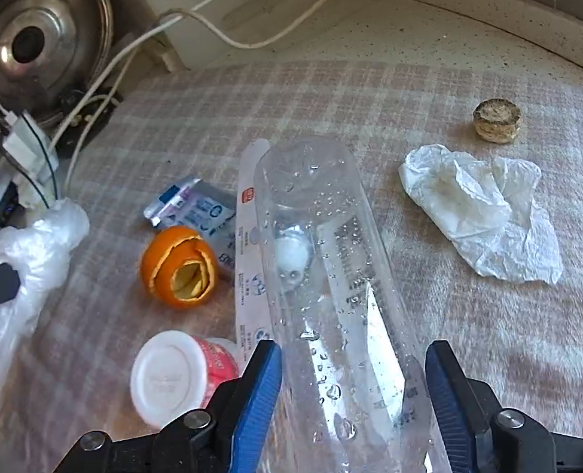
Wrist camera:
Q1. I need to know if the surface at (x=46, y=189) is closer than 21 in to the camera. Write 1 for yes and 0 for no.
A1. 1

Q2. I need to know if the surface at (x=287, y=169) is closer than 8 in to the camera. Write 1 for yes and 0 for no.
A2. 1

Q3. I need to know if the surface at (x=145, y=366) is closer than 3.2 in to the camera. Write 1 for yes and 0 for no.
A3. 0

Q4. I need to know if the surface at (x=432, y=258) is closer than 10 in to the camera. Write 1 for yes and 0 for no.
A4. 1

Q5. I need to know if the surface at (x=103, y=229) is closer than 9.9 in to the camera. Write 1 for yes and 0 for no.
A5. 0

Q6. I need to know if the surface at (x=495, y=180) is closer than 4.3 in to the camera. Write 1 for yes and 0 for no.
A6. 0

